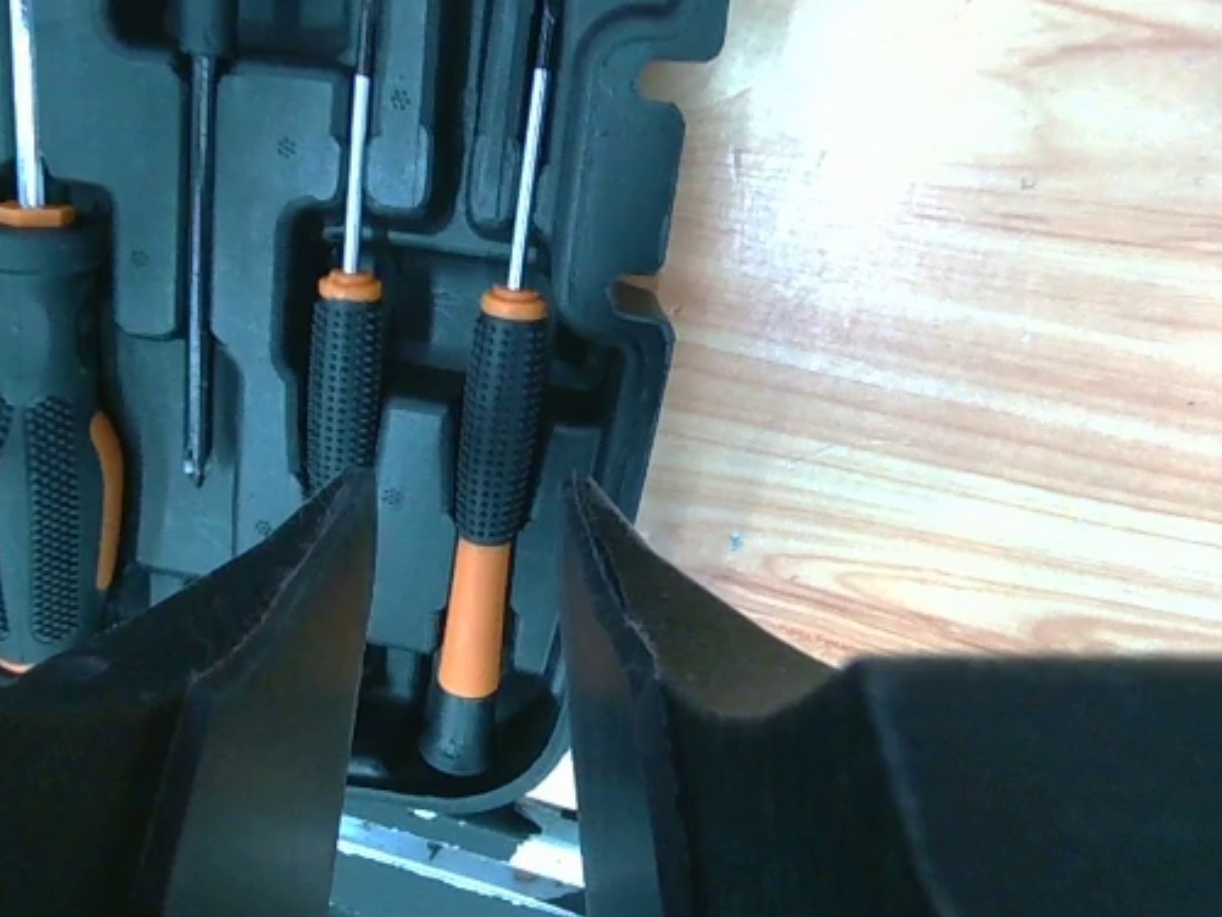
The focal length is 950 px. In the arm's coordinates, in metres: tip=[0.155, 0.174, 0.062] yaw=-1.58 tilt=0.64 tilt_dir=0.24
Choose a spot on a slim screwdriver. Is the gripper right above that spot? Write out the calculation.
Slim screwdriver: pixel (491, 457)
Where the gripper would land: (490, 453)
Offset right in the picture ≈ 0.000 m
Offset up in the picture ≈ -0.001 m
Picture right, in the arm's axes = (cos(yaw), sin(yaw)) = (cos(-1.58), sin(-1.58)) = (-0.009, -1.000)
Picture up, in the arm's axes = (-sin(yaw), cos(yaw)) = (1.000, -0.009)
Move = offset right × picture right + offset up × picture up = 0.000 × (-0.009, -1.000) + (-0.001) × (1.000, -0.009) = (-0.001, 0.000) m
New position = tip + move = (0.155, 0.174) + (-0.001, 0.000) = (0.154, 0.174) m
Length of the move = √((-0.001)² + 0.000²) = 0.001 m
Lined up (within 0.02 m)? 0.001 < 0.02, so yes
